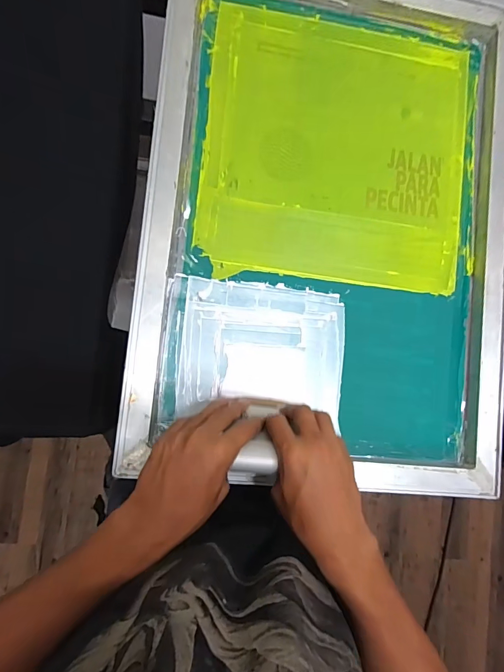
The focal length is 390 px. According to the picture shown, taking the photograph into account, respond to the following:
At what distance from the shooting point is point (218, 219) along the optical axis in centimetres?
50.2

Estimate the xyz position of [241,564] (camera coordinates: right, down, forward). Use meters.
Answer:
(-0.009, 0.202, 0.324)

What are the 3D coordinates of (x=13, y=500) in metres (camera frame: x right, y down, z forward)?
(-0.740, 0.520, 1.209)

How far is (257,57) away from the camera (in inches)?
21.16

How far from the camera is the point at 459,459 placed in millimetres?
477

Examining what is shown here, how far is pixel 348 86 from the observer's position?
543mm

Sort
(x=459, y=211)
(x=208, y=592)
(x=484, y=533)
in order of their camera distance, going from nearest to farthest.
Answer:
(x=208, y=592) → (x=459, y=211) → (x=484, y=533)

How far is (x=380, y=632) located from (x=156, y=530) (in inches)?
7.71

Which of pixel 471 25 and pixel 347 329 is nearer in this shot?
pixel 347 329

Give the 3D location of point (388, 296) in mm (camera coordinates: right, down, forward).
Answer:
(182, -51, 509)

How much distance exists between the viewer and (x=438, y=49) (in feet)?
1.855

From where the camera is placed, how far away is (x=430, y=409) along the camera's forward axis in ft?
1.607

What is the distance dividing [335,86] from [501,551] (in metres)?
1.582

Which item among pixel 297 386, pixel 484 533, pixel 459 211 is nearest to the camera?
pixel 297 386

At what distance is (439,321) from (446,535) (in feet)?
3.841

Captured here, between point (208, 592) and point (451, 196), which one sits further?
point (451, 196)

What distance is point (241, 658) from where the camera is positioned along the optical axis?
22.6 centimetres

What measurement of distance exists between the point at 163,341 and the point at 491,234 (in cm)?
44.5

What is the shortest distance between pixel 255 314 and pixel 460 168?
35.4 cm

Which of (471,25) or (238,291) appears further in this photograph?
(471,25)

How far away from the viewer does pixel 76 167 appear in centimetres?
57.6

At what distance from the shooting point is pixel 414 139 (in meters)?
0.539

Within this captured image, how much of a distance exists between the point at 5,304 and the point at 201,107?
35.6 cm
